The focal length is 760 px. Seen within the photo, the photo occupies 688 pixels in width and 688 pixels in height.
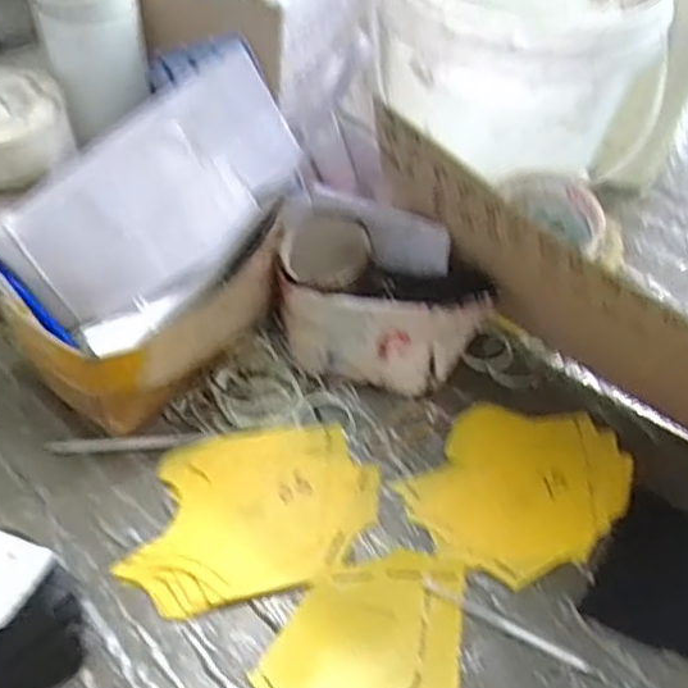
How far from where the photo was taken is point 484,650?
0.431 m

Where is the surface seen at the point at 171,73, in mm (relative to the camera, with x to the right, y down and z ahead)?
(-122, -190, 535)

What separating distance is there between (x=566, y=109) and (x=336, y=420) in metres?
0.274

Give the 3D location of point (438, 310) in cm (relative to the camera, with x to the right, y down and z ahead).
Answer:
(6.4, -2.2, 51.8)

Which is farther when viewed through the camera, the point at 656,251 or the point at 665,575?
the point at 656,251

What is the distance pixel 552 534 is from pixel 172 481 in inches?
9.58

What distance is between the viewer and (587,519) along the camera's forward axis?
1.594ft

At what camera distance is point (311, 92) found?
600 millimetres

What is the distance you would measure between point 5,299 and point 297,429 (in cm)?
20.4

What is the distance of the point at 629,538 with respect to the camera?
1.572ft

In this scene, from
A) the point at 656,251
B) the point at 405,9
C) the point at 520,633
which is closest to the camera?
the point at 520,633

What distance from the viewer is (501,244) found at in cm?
45.2

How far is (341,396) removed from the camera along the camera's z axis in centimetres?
54.4

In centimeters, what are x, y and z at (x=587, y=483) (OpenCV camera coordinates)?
(16.0, 9.2, 50.4)

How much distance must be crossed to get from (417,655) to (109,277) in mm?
306

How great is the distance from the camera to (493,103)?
554 millimetres

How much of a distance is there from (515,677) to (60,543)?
0.279 metres

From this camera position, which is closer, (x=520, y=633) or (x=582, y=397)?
(x=520, y=633)

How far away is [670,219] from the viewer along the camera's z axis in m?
0.680

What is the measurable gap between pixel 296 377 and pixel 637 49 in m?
0.340

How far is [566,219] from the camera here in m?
0.593

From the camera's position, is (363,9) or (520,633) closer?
(520,633)

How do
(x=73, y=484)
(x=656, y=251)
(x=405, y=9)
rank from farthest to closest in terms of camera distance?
(x=656, y=251), (x=405, y=9), (x=73, y=484)
